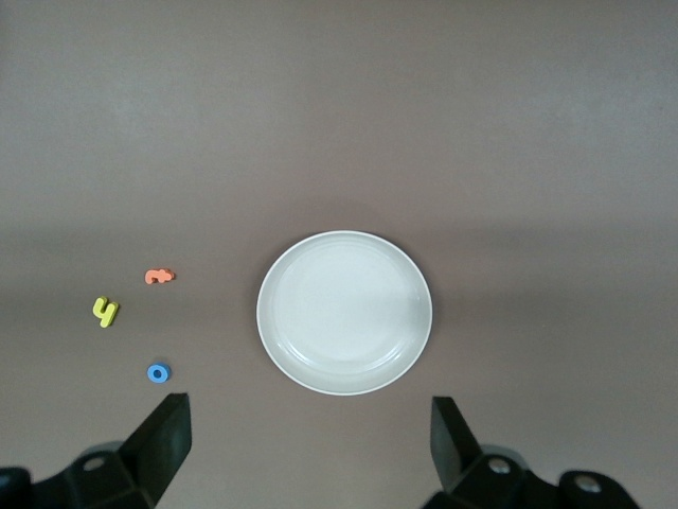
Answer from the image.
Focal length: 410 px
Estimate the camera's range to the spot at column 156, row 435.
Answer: 122 millimetres
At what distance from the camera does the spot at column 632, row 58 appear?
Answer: 420 millimetres
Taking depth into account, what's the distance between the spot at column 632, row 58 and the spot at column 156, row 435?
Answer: 531 millimetres
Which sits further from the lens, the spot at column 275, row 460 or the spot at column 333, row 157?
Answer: The spot at column 275, row 460
